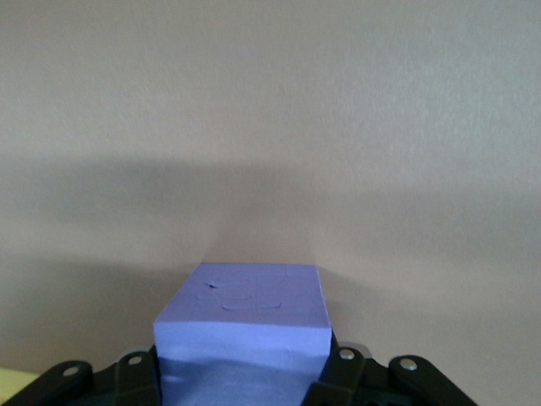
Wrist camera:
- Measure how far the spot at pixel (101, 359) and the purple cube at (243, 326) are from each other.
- They're about 5.0 inches apart.
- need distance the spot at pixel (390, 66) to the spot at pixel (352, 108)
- ~1.0 inches
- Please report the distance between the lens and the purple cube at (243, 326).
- The camera is 4.0 inches from the purple cube at (243, 326).
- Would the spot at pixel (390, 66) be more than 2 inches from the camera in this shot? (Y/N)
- Y.
